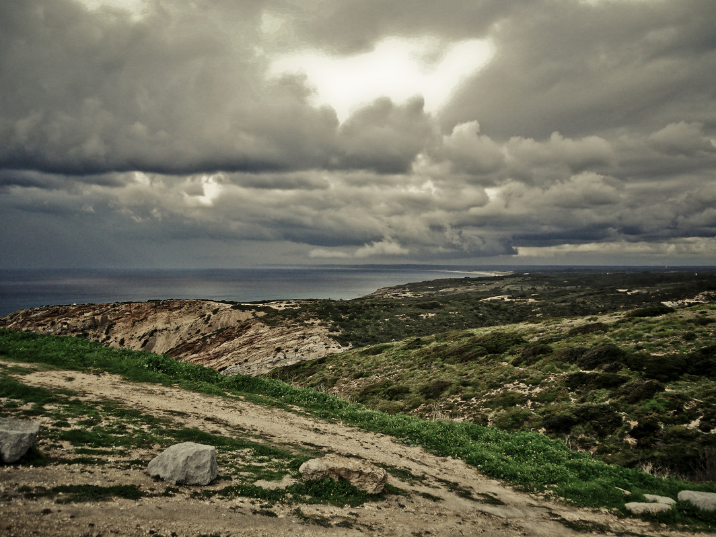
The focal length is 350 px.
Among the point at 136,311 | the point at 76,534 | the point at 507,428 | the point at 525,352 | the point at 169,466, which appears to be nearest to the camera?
the point at 76,534

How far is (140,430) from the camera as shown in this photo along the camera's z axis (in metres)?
14.9

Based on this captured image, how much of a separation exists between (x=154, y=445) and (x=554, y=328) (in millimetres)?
48633

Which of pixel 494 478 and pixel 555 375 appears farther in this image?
pixel 555 375

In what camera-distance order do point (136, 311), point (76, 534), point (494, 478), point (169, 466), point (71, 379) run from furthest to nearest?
point (136, 311), point (71, 379), point (494, 478), point (169, 466), point (76, 534)

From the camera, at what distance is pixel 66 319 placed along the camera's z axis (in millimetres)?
75454

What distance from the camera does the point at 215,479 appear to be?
11719 millimetres

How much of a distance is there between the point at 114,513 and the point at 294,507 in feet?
15.2

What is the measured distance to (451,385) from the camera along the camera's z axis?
36.3 meters

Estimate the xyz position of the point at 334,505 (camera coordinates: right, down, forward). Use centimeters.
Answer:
(-72, 759, 1130)

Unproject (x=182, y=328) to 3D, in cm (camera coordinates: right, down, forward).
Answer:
(-3677, 1274, 7571)

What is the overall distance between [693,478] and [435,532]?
16.6 meters

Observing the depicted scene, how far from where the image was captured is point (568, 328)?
153 feet

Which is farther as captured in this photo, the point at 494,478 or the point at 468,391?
the point at 468,391

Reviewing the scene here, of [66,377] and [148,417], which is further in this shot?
[66,377]

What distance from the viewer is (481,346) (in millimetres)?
44892

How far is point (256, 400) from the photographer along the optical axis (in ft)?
76.4

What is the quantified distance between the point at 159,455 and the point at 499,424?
24.4 m

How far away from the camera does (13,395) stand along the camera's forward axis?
54.9 feet

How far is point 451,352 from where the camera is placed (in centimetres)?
4604

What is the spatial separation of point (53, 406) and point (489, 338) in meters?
45.8

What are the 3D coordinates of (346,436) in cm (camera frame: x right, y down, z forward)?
(-57, 927, 1941)

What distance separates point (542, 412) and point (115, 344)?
250 feet
